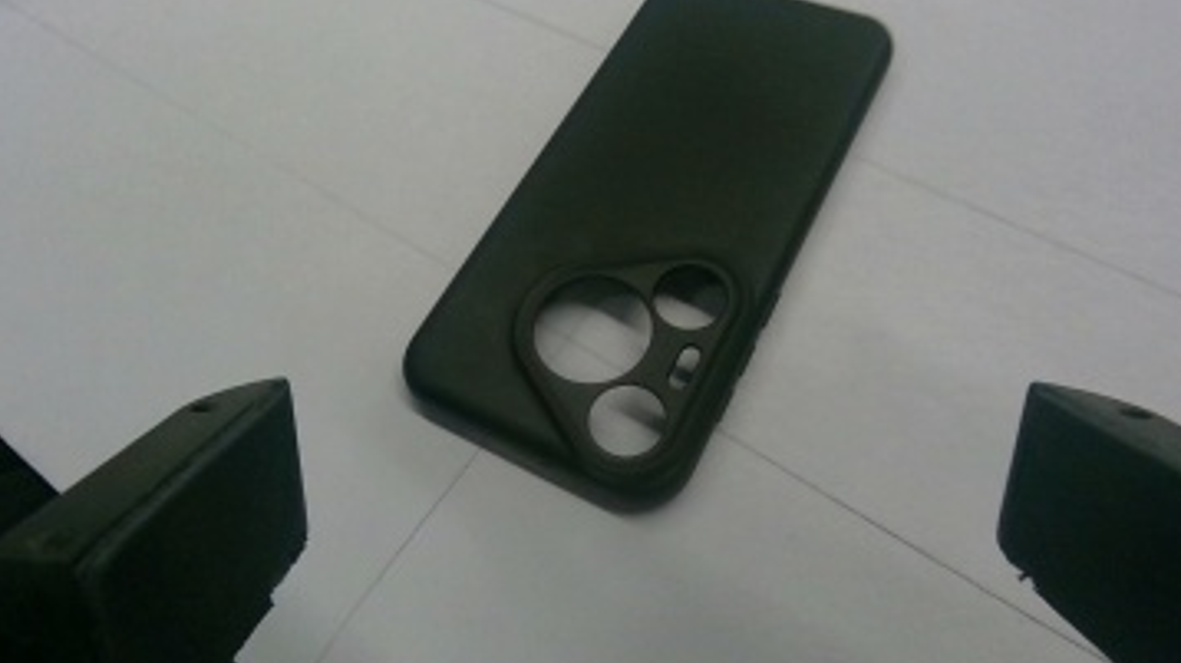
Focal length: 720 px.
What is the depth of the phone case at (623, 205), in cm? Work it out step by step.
Real size: about 7.7 cm
Endpoints: (535, 162), (780, 284)
Size in pixels = sqrt((780 - 535)^2 + (284 - 162)^2) = 274 px
Distance = focal length * real size / size in pixels = 720 * 7.7 / 274 = 20.2 cm
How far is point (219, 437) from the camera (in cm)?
7.6
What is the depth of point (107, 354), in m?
0.205
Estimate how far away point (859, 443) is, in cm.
17.1
